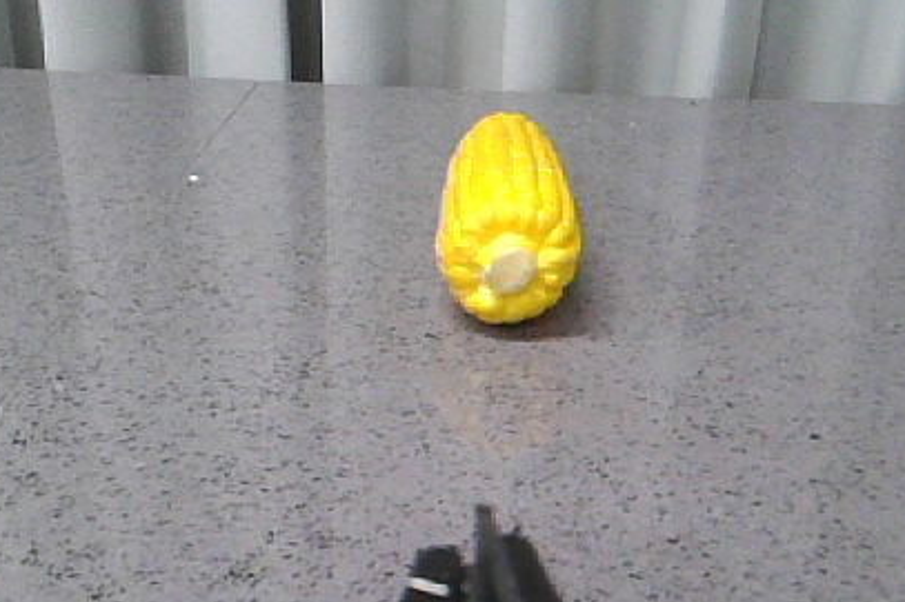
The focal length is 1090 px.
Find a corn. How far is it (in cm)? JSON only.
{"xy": [510, 221], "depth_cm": 35.3}
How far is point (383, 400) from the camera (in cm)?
32.6
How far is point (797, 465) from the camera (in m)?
0.30
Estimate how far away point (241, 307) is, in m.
0.38
